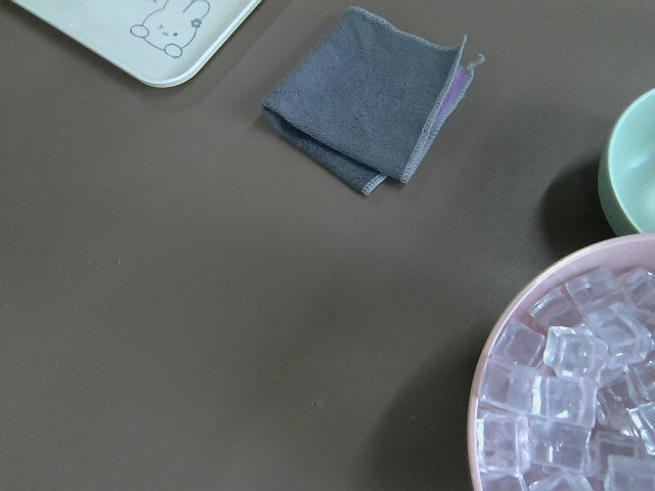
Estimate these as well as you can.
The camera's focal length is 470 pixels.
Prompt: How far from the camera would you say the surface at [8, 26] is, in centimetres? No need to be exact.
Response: Depth: 44cm.

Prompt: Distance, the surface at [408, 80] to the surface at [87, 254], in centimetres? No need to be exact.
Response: About 28cm, straight-line.

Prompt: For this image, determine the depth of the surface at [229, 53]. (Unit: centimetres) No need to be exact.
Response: The surface at [229, 53] sits about 41cm away.

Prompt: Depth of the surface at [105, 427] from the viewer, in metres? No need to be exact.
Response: Depth: 0.32m.

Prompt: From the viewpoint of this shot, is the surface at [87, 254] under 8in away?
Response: no

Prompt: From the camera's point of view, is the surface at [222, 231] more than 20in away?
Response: no

